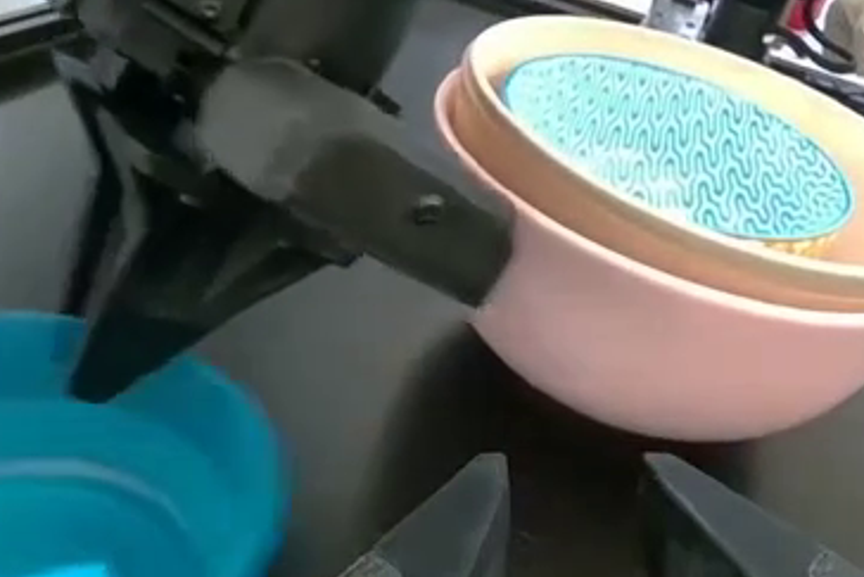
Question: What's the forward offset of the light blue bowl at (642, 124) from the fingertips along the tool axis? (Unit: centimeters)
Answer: 22.4

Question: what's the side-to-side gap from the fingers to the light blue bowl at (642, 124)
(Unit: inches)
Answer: right 1.8

